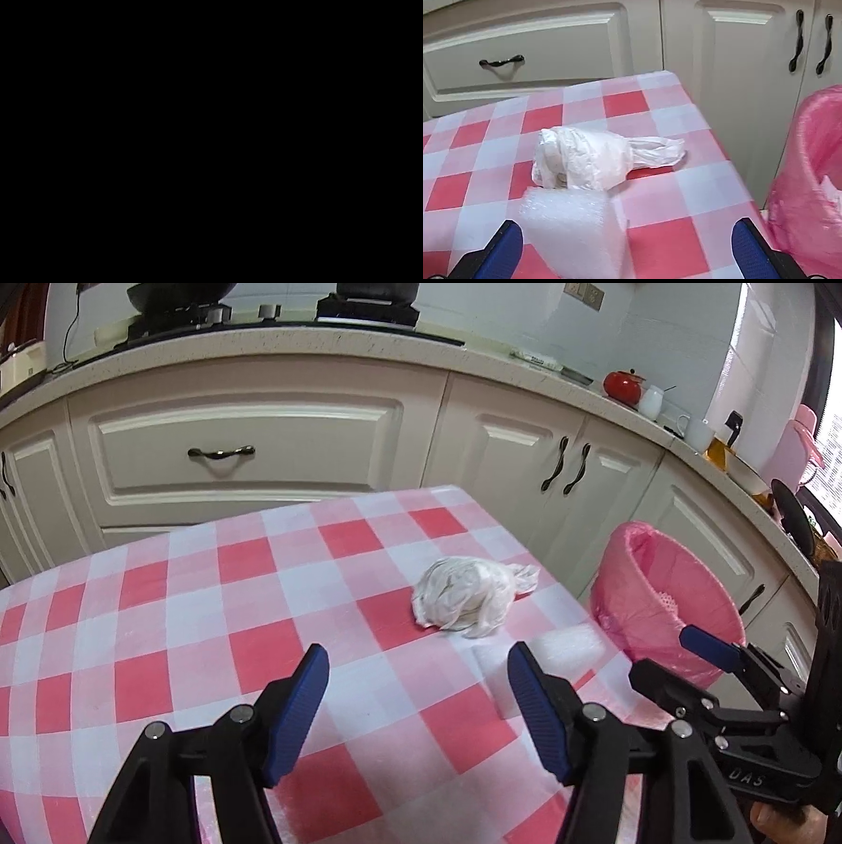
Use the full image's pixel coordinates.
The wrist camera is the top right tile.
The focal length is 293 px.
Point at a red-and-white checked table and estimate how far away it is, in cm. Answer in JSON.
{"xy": [673, 255], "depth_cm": 21.9}
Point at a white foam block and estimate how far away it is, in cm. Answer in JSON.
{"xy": [575, 237], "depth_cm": 16.4}
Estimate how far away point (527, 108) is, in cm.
41.2
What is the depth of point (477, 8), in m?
0.523
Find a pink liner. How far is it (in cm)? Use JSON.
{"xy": [809, 229], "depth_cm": 16.8}
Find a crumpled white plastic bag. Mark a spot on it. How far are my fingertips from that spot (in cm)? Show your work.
Where the fingertips would meet: at (630, 227), depth: about 12.9 cm
Crumpled white plastic bag: at (585, 163), depth: about 24.0 cm
Forward = object depth - fingertip depth = 24.0 - 12.9 = 11.1 cm
Right of the fingertips: about -3.6 cm
Down from the fingertips: about -2.3 cm
Total distance = sqrt(forward^2 + right^2 + down^2) = sqrt(11.1^2 + (-3.6)^2 + (-2.3)^2) = 11.9 cm
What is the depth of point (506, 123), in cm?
38.9
